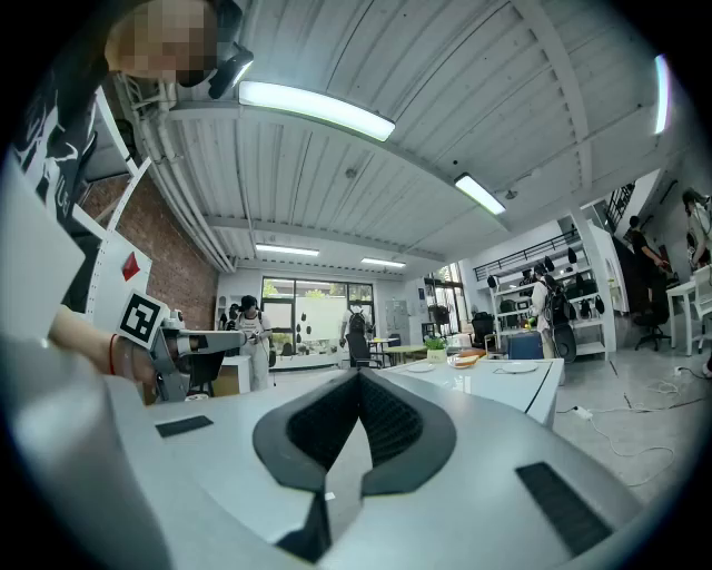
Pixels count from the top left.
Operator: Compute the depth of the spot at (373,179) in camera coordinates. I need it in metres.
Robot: ~2.006 metres
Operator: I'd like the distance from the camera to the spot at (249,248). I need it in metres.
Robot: ~3.511 metres
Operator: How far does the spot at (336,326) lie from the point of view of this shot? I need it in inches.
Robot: ~195.7 inches
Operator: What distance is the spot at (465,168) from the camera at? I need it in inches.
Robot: ~68.0 inches
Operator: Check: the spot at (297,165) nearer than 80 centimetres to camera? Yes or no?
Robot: no
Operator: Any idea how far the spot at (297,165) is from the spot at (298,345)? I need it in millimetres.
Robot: ~4234 millimetres
